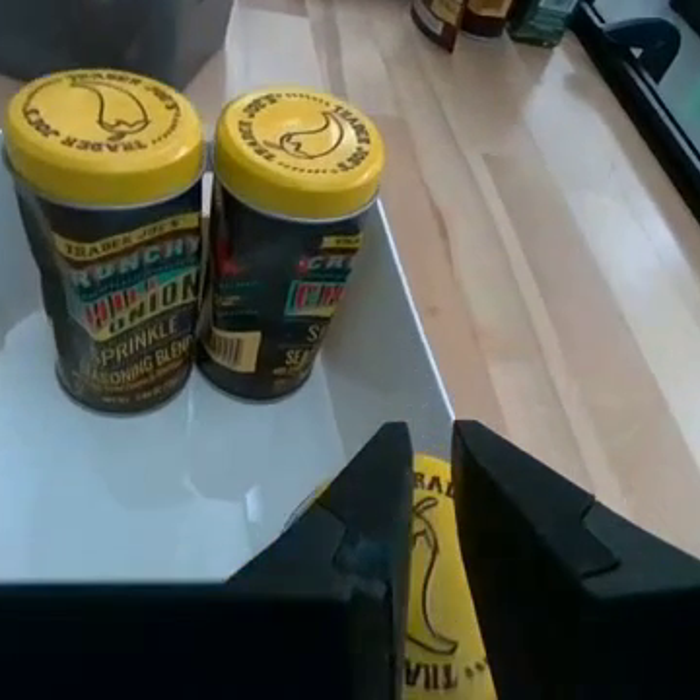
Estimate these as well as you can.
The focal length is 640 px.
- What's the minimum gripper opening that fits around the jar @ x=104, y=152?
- I'd estimate 0.046 m.
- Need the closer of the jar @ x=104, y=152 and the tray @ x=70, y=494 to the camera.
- The nearer one is the jar.
